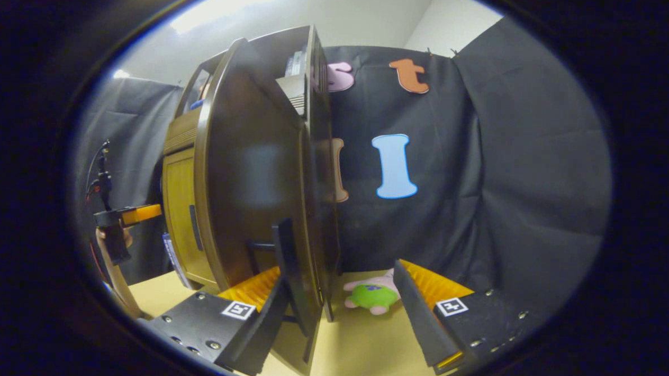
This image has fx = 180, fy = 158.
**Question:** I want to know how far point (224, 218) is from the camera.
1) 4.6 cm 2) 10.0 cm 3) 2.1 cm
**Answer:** 2) 10.0 cm

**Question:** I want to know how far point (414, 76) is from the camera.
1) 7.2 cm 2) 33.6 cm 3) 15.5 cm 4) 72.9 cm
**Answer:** 4) 72.9 cm

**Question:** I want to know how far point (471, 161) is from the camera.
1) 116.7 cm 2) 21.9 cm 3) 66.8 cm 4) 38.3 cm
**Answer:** 3) 66.8 cm

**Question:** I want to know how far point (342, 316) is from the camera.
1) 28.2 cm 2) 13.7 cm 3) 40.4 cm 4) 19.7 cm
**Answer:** 3) 40.4 cm

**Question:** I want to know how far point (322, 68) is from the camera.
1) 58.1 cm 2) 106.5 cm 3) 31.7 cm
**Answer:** 1) 58.1 cm

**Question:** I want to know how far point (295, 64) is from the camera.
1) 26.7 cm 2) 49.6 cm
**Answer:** 2) 49.6 cm

